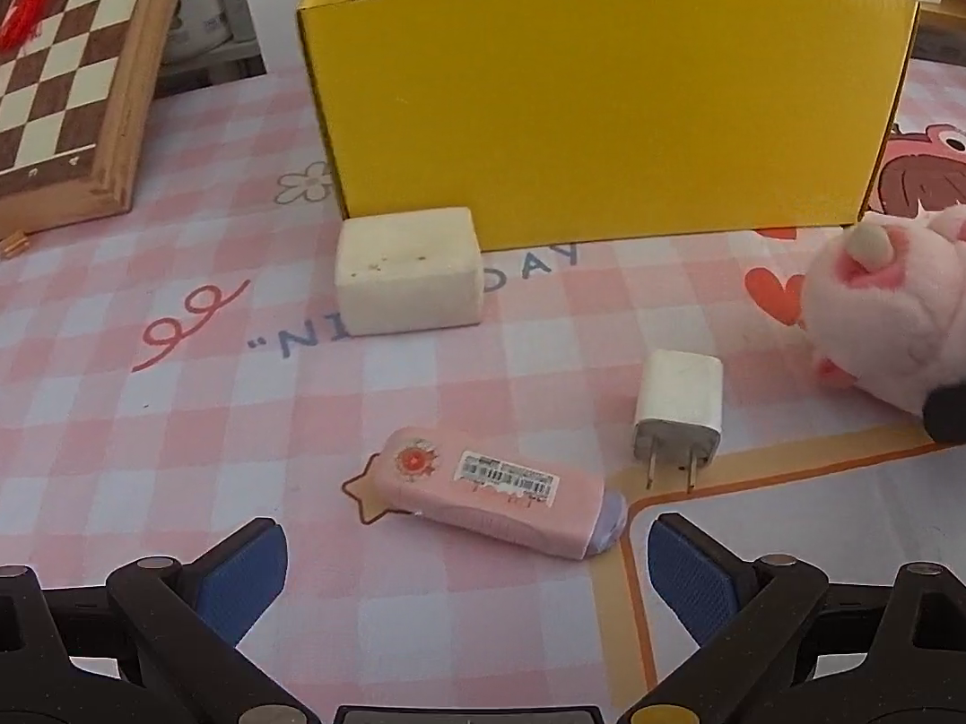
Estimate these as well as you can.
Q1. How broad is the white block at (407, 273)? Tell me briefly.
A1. I'd say 5.3cm.

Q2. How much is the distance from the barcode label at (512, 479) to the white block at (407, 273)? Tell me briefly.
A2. Straight line: 8.8cm.

